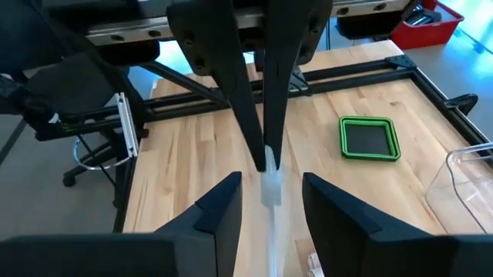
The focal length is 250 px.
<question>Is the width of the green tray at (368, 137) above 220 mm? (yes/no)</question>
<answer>no</answer>
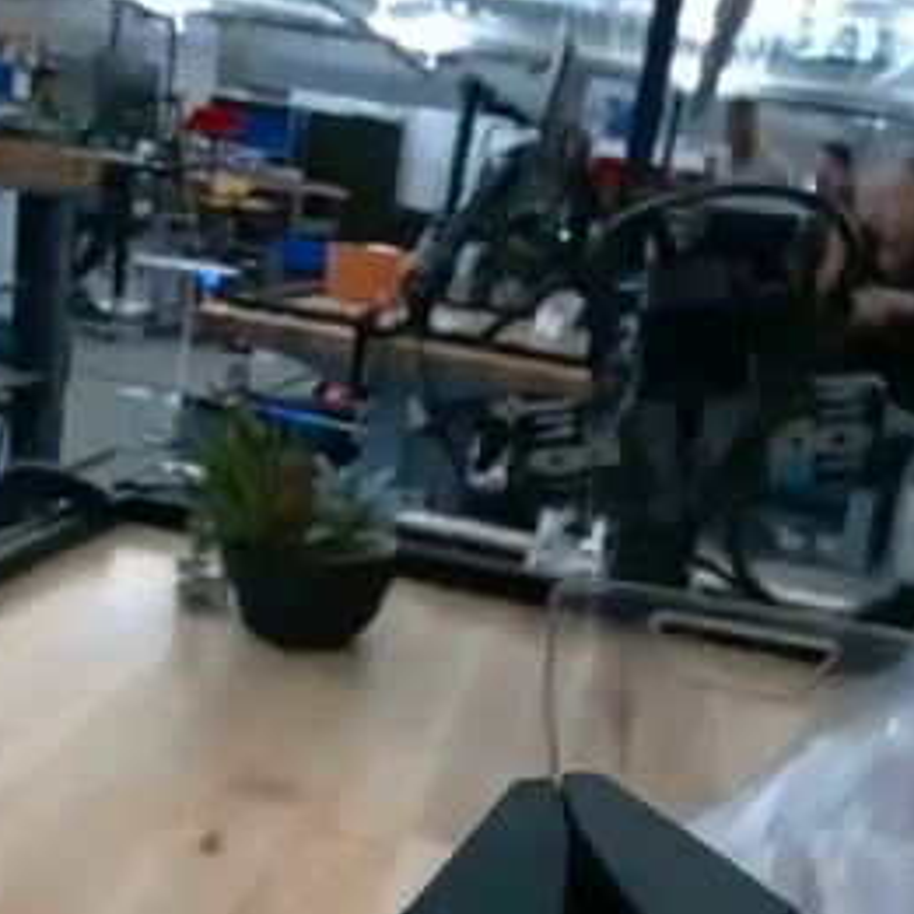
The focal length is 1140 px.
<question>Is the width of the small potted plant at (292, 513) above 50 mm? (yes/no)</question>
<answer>yes</answer>
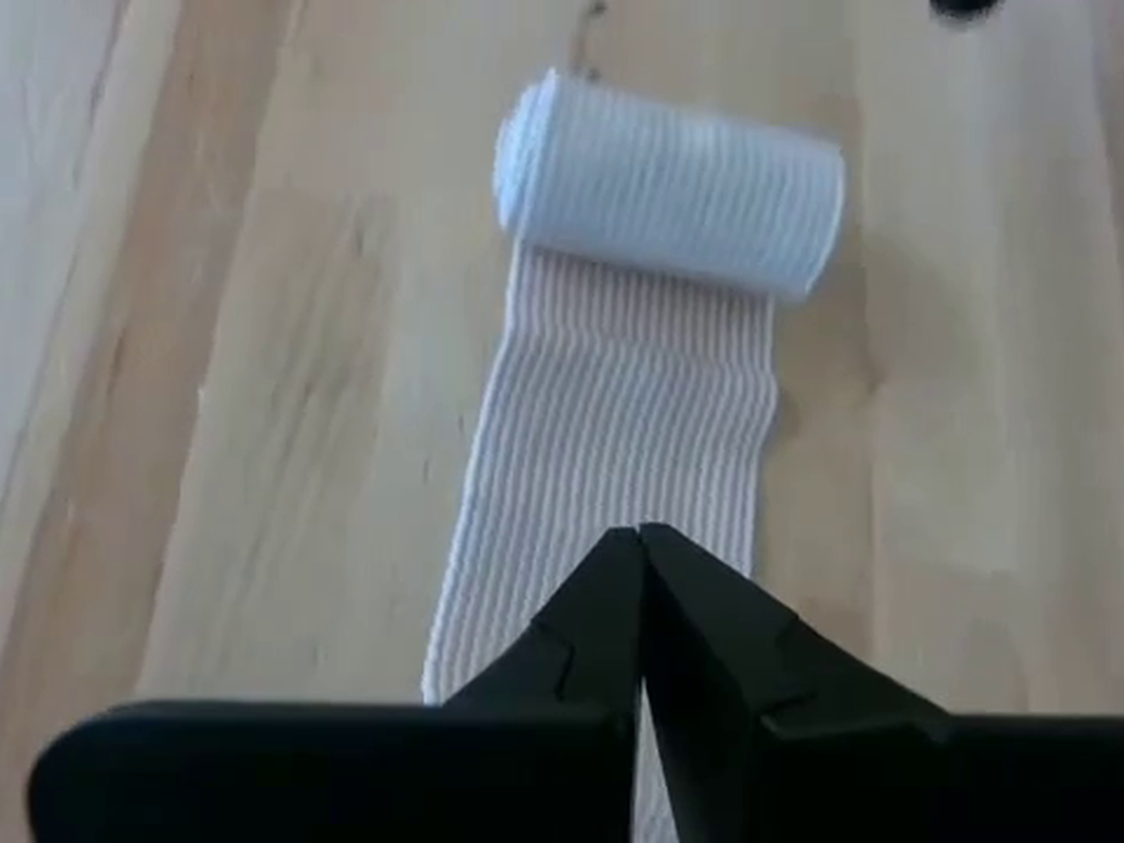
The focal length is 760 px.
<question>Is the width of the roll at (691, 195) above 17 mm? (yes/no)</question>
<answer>yes</answer>
